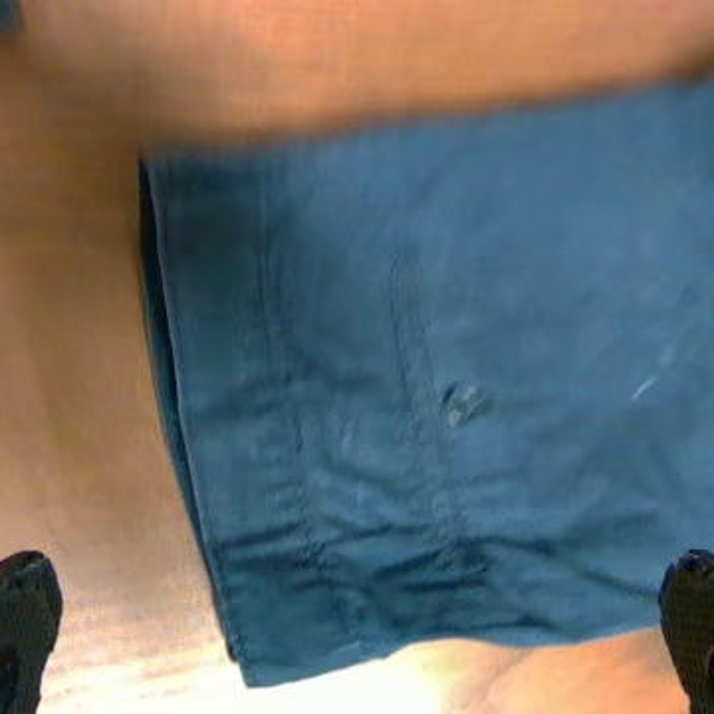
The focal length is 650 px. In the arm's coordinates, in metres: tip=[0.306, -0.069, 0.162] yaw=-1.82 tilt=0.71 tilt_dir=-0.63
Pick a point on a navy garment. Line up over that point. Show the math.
Navy garment: at (572, 338)
Spot straight below the gripper: (236, 526)
Offset right in the picture ≈ 0.151 m
Offset up in the picture ≈ 0.083 m
Picture right, in the arm's axes = (cos(yaw), sin(yaw)) = (cos(-1.82), sin(-1.82)) = (-0.247, -0.969)
Picture up, in the arm's axes = (-sin(yaw), cos(yaw)) = (0.969, -0.247)
Move = offset right × picture right + offset up × picture up = 0.151 × (-0.247, -0.969) + 0.083 × (0.969, -0.247) = (0.043, -0.167) m
Goal = tip + move = (0.306, -0.069) + (0.043, -0.167) = (0.349, -0.236) m
Length of the move = √(0.043² + (-0.167)²) = 0.172 m
Lined up before moving (within 0.02 m)? 0.172 ≥ 0.02, so no
